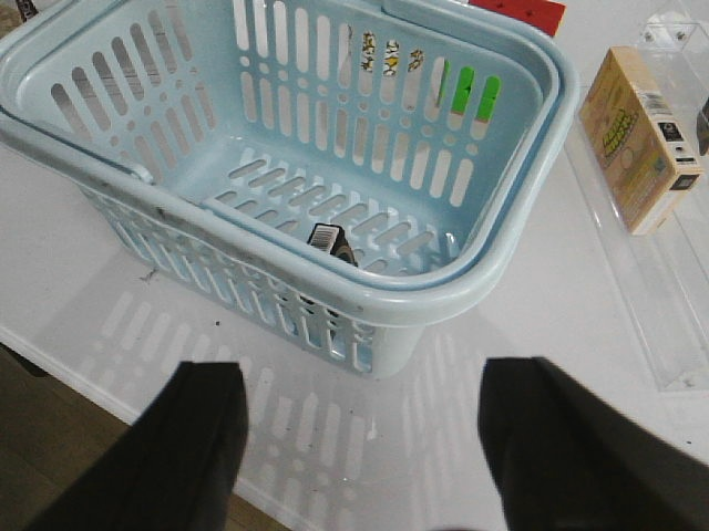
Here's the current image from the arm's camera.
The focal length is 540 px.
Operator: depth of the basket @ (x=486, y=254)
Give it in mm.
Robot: 253 millimeters
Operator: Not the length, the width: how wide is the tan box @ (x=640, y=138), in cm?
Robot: 8.2 centimeters
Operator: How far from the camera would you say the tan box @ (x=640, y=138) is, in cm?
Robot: 46.2 centimeters
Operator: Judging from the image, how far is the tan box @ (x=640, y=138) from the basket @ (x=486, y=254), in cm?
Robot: 29.3 centimeters
